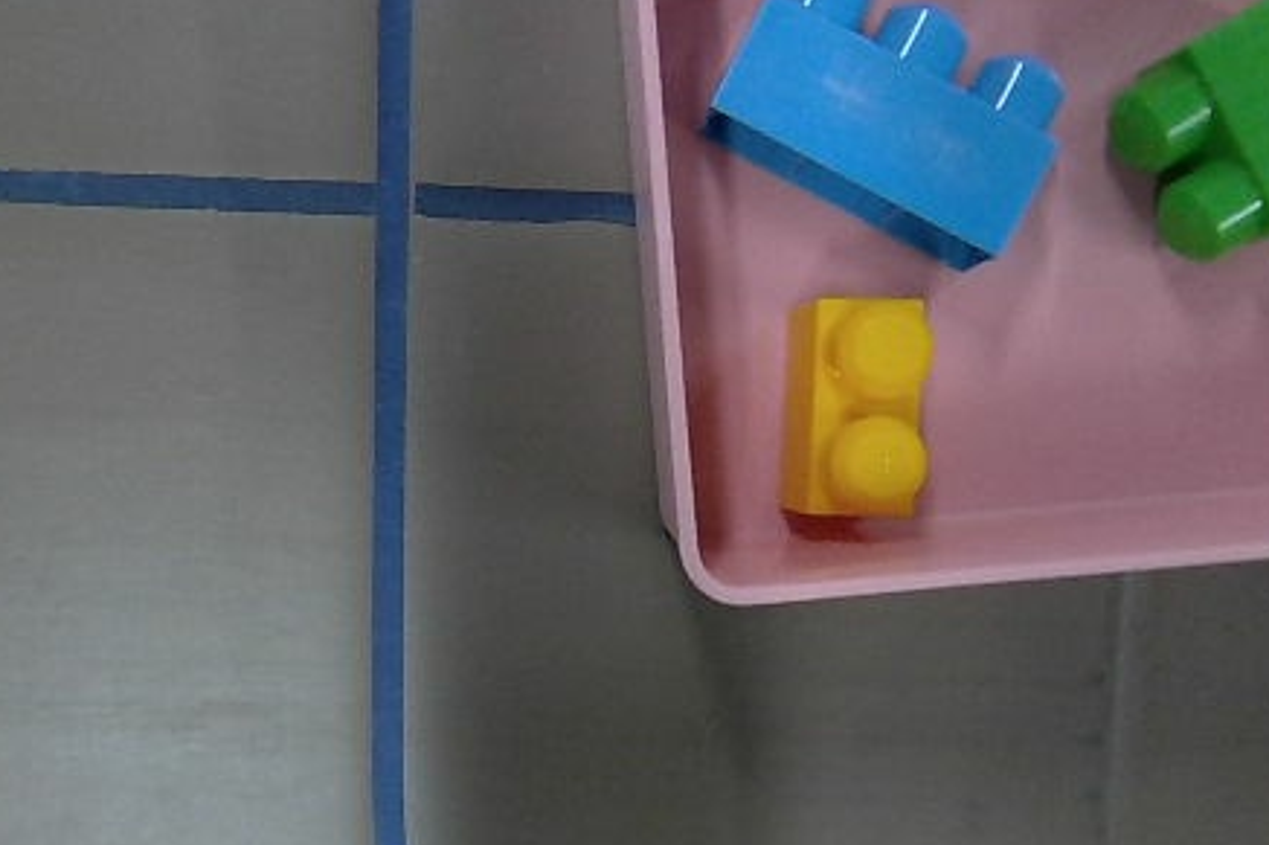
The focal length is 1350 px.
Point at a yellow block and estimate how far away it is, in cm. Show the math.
Position in the image: (858, 349)
Opposite edges: (853, 515), (863, 301)
Apparent size = sqrt((863 - 853)^2 + (515 - 301)^2) = 214 px
Actual size: about 5.9 cm
Distance from the camera = focal length * actual size / apparent size = 1350 * 5.9 / 214 = 37.2 cm
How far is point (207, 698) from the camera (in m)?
0.434
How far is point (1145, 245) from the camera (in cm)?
42.4
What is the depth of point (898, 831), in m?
0.445
